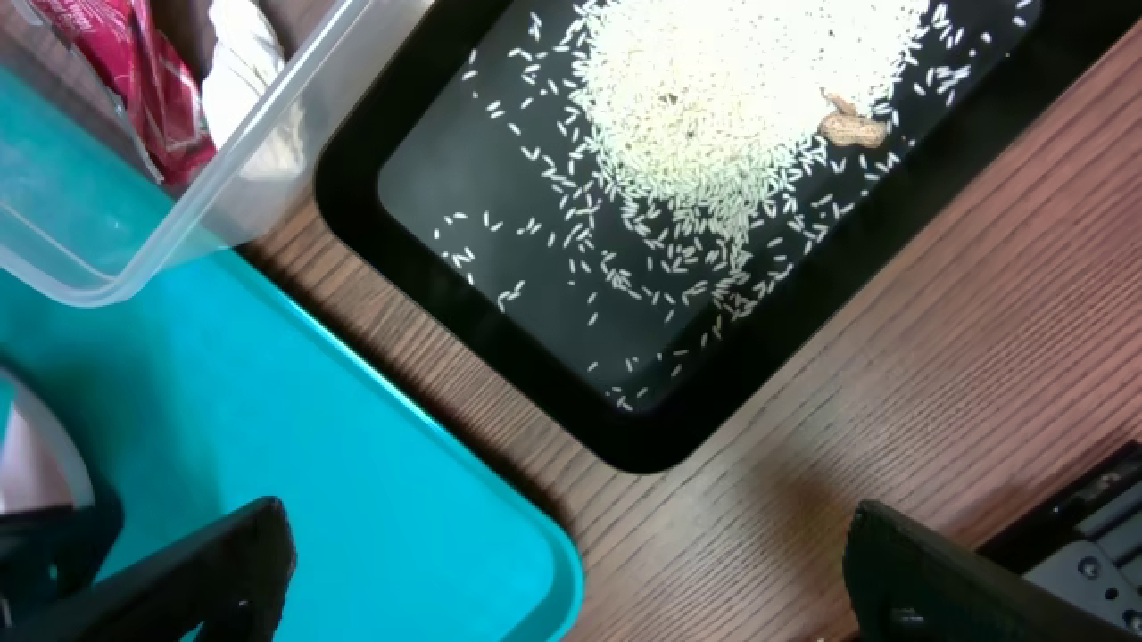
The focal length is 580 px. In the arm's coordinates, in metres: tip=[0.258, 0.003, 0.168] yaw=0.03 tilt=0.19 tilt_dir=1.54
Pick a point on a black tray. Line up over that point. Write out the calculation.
Black tray: at (414, 139)
Going straight down, the gripper lands at: (564, 307)
Error right in the image ≈ -0.064 m
Error up in the image ≈ 0.073 m
Image right, in the arm's axes = (cos(yaw), sin(yaw)) = (cos(0.03), sin(0.03)) = (1.000, 0.030)
Image up, in the arm's axes = (-sin(yaw), cos(yaw)) = (-0.030, 1.000)
Move = error right × image right + error up × image up = -0.064 × (1.000, 0.030) + 0.073 × (-0.030, 1.000) = (-0.066, 0.071) m
New position = tip + move = (0.258, 0.003) + (-0.066, 0.071) = (0.192, 0.074) m
Distance to move = √((-0.066)² + 0.071²) = 0.097 m
Lined up already (within 0.02 m)? 0.097 ≥ 0.02, so no
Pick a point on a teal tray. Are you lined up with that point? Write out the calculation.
Teal tray: at (220, 407)
Going straight down, the gripper lands at: (564, 307)
Error right in the image ≈ -0.166 m
Error up in the image ≈ -0.050 m
Image right, in the arm's axes = (cos(yaw), sin(yaw)) = (cos(0.03), sin(0.03)) = (1.000, 0.030)
Image up, in the arm's axes = (-sin(yaw), cos(yaw)) = (-0.030, 1.000)
Move = error right × image right + error up × image up = -0.166 × (1.000, 0.030) + (-0.050) × (-0.030, 1.000) = (-0.165, -0.055) m
New position = tip + move = (0.258, 0.003) + (-0.165, -0.055) = (0.093, -0.052) m
Distance to move = √((-0.165)² + (-0.055)²) = 0.174 m
Lined up (within 0.02 m)? 0.174 ≥ 0.02, so no
